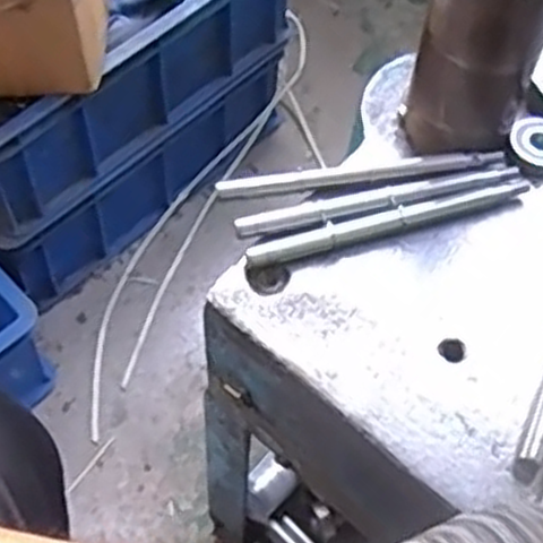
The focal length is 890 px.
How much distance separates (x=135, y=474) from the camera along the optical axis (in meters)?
0.868

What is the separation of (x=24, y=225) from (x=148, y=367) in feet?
0.650

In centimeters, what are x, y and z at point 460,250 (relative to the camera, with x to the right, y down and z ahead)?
(10.5, -1.2, 49.4)

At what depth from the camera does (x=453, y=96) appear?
19.04 inches

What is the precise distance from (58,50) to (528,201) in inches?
15.47

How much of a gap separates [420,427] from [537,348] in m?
0.075

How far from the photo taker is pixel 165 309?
0.954 metres

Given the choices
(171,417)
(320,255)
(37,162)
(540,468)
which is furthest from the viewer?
(171,417)

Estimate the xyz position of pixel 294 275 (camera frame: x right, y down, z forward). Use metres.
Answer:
(0.012, 0.002, 0.480)

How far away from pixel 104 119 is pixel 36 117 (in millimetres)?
91

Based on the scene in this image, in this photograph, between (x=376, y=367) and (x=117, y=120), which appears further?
(x=117, y=120)

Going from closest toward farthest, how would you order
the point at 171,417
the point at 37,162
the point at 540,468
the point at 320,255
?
the point at 540,468 → the point at 320,255 → the point at 37,162 → the point at 171,417

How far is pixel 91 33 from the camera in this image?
0.704m

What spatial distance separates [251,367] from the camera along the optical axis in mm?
488

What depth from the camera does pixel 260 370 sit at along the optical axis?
19.01 inches

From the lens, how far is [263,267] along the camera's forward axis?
18.89 inches

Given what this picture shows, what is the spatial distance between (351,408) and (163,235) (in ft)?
1.955

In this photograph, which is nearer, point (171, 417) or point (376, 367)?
point (376, 367)

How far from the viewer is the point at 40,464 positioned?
43.2 cm

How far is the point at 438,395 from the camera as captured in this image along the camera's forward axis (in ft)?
1.474

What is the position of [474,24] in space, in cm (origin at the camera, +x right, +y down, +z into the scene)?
(10.1, -12.3, 43.3)

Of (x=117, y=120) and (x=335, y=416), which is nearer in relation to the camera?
(x=335, y=416)

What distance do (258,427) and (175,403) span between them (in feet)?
1.249
